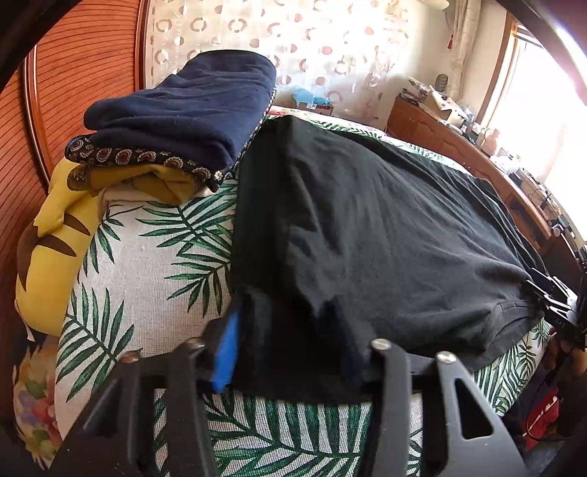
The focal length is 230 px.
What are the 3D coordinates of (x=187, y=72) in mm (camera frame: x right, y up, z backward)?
(-151, 262, -241)

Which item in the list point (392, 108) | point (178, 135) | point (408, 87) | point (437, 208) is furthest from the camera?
point (392, 108)

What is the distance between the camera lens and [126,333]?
10.3cm

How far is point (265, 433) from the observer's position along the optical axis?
0.085 meters

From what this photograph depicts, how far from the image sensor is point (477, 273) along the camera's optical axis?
17.3 cm

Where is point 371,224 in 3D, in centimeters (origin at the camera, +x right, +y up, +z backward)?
(7.0, 1.9, -18.2)

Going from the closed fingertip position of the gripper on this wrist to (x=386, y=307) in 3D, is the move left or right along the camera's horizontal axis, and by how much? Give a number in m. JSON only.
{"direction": "right", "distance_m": 0.065}

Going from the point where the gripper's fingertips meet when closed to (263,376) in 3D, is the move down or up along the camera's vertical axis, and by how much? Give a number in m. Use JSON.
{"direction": "down", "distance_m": 0.032}

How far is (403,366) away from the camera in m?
0.062

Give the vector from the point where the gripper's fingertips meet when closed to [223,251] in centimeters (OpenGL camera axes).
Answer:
(-4.4, 3.2, -2.5)

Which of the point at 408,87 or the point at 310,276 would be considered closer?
the point at 310,276

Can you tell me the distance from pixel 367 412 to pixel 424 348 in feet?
0.192

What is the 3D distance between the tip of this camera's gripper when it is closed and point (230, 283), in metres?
0.039

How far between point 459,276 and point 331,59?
2.114m

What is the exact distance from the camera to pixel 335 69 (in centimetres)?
153.1

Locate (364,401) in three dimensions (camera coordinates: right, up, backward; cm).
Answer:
(4.4, -8.7, -10.2)

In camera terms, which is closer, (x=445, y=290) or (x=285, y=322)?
(x=285, y=322)

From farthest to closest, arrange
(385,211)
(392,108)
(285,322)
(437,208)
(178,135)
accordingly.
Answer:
(392,108) → (437,208) → (385,211) → (178,135) → (285,322)

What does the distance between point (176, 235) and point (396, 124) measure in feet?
7.825

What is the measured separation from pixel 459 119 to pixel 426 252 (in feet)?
6.466

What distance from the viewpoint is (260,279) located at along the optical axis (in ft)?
0.458

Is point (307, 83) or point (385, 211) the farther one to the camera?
point (307, 83)

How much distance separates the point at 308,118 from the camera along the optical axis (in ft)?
3.769

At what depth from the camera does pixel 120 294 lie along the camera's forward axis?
116 mm

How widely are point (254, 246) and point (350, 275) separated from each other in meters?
0.069

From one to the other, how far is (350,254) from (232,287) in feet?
0.273

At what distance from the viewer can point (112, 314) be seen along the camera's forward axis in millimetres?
107
